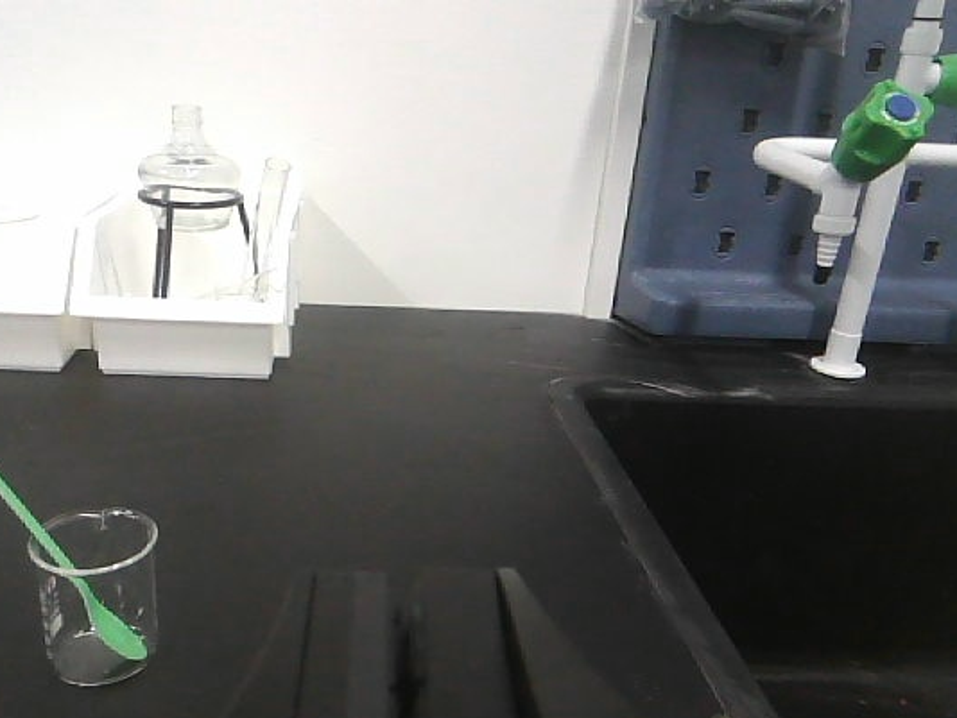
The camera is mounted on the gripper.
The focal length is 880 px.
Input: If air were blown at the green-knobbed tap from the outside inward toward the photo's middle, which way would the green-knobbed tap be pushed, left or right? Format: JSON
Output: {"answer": "left"}
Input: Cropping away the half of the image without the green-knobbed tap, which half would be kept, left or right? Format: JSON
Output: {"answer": "right"}
